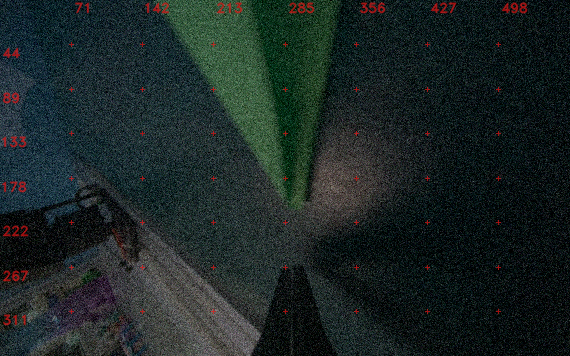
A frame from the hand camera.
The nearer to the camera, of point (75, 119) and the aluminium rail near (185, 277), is the aluminium rail near (185, 277).
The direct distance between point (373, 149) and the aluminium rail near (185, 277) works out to 9.5 inches.
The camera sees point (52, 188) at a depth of 19.9 inches.
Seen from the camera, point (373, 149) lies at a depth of 2.8 inches.
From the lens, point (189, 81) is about 5.0 inches away.
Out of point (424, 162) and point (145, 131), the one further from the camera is point (145, 131).
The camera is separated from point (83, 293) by 24.9 inches.
